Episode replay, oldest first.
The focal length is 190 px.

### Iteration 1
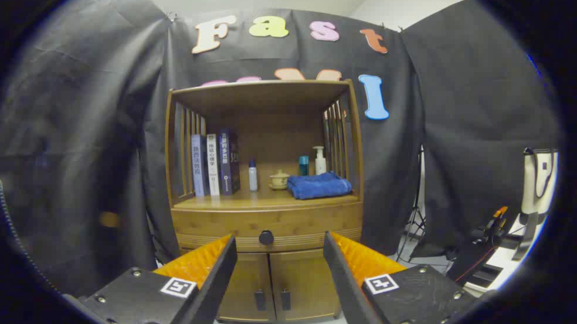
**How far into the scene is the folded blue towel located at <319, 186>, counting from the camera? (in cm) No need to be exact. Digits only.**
56

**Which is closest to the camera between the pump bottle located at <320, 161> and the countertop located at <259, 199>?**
countertop

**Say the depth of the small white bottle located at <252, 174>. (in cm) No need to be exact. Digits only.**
75


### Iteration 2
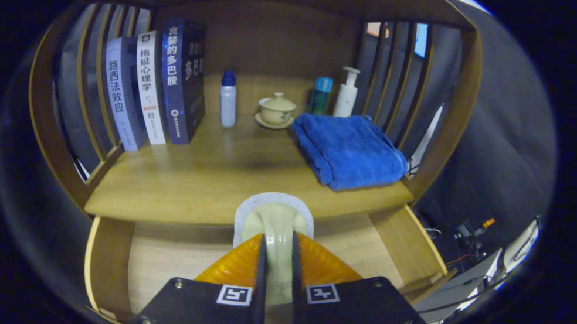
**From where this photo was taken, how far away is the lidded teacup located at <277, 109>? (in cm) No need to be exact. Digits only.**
37

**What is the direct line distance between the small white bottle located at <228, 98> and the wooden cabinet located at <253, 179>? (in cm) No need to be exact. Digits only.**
20

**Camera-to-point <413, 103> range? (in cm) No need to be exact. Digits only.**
29

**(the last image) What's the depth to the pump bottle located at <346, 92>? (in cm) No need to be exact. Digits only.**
42


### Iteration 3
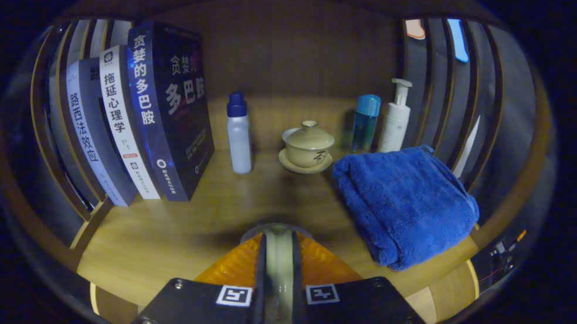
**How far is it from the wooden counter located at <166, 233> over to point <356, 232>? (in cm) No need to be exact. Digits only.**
22


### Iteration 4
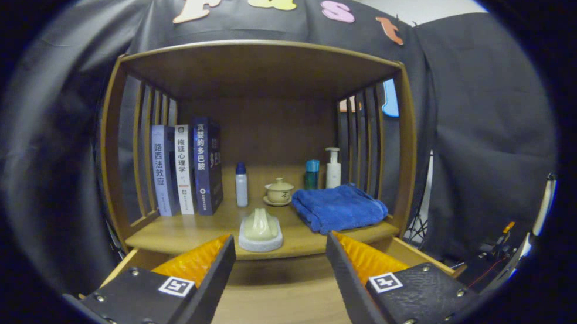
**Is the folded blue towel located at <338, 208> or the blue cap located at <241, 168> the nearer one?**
folded blue towel

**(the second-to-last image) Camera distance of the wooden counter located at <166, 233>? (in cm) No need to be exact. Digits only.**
18

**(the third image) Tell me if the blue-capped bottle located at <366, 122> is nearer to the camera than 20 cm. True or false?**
False.

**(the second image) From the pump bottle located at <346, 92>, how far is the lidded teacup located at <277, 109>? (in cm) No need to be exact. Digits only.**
18

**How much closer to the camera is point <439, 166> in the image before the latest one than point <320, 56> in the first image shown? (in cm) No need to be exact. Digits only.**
68

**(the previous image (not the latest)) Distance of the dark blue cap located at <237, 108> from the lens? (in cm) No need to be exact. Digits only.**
25

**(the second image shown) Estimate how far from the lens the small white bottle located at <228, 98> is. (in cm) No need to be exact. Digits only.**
35

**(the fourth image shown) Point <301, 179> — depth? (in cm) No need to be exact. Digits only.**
64

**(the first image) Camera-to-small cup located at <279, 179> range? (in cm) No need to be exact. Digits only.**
73

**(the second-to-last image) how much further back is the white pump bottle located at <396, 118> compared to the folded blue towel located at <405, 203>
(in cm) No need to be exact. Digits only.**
14

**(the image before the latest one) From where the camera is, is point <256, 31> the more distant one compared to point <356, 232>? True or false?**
True.

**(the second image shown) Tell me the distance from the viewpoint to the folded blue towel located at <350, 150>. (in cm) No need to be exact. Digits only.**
28

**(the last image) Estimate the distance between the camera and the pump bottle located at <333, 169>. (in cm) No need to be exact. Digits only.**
58

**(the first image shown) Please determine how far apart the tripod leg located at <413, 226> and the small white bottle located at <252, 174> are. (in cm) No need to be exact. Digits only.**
133

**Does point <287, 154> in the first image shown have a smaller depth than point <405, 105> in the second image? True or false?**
False.

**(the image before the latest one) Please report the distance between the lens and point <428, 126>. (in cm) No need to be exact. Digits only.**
27

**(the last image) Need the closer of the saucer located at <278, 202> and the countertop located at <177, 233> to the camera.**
countertop

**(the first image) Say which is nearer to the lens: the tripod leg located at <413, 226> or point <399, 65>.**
point <399, 65>

